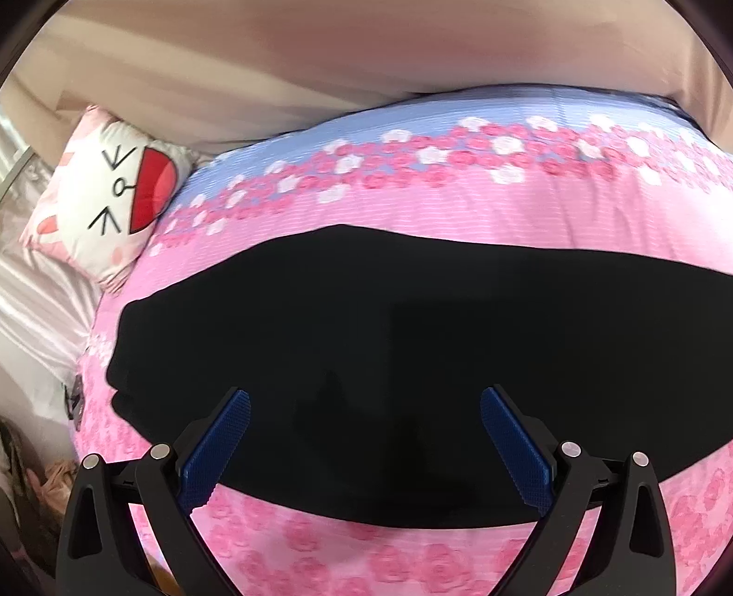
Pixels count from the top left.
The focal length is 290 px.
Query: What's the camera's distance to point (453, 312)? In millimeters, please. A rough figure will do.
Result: 194mm
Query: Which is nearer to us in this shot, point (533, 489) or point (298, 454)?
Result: point (533, 489)
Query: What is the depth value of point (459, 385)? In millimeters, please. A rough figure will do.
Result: 171mm
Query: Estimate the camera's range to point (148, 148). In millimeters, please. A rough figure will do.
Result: 414mm
